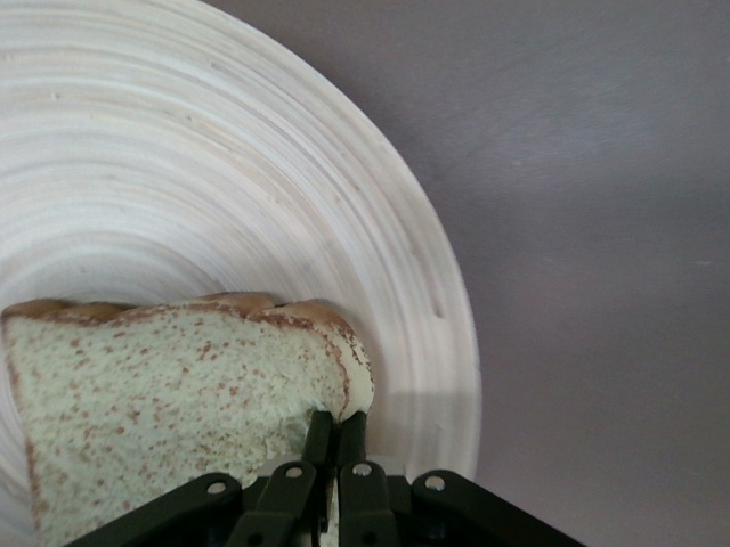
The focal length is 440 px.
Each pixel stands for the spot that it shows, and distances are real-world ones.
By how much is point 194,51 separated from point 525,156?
0.444 ft

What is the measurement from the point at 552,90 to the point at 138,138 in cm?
16.7

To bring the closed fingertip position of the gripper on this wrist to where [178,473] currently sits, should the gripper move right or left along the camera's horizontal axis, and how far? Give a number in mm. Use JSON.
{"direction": "left", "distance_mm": 60}

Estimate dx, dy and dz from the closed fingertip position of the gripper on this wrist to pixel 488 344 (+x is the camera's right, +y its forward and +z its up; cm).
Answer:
(6.6, 3.7, 2.8)

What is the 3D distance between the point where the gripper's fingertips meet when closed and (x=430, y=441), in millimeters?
36

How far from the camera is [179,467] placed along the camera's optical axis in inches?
6.43

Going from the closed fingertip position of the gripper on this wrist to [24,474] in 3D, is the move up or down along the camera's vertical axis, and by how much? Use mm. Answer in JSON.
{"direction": "down", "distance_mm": 26}

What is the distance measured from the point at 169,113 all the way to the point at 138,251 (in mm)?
58

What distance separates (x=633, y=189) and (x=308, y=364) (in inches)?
6.28

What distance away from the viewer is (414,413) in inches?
6.67

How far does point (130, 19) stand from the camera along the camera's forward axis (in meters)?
0.14

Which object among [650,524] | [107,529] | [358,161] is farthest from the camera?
[650,524]

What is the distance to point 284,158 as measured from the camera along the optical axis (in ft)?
0.51

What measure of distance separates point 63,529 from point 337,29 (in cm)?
22.6

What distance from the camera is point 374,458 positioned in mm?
144

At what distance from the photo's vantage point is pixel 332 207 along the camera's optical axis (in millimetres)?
160

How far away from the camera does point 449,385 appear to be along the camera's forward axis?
0.534ft

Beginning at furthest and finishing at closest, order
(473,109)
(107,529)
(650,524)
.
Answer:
(650,524) → (473,109) → (107,529)

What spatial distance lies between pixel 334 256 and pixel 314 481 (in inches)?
3.10

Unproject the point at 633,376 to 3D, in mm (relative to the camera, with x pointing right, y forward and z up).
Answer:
(124, 205, -47)

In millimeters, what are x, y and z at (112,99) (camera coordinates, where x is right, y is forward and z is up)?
(-89, 153, 62)

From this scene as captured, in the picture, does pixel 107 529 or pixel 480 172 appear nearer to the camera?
pixel 107 529

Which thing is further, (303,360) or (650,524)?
(650,524)

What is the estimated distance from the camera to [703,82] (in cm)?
18.9

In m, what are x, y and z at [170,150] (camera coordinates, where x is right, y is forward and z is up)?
(-0.072, 0.161, 0.046)

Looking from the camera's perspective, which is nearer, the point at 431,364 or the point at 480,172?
the point at 431,364

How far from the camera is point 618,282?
0.652ft
